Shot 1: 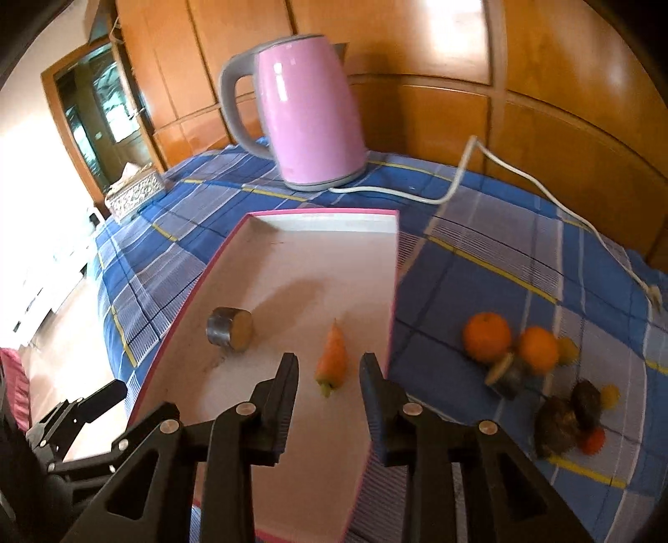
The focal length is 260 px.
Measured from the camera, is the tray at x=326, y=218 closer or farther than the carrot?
Farther
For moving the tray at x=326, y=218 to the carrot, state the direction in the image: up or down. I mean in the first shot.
Down
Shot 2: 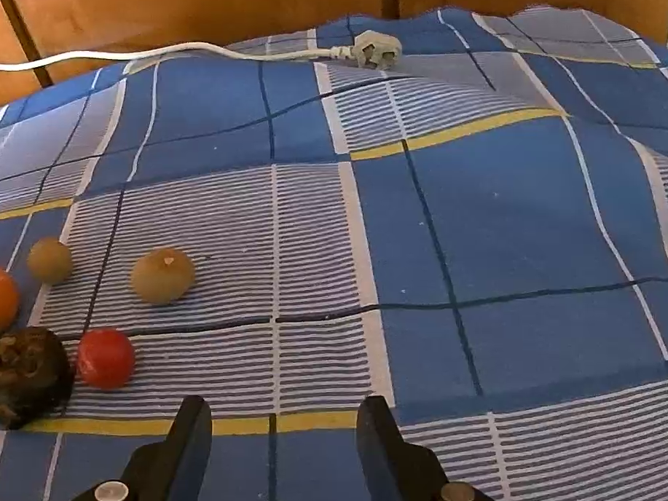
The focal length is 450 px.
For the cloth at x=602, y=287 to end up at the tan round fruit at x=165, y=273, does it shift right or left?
Left
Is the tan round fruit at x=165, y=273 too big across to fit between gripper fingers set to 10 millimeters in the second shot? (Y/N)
Y
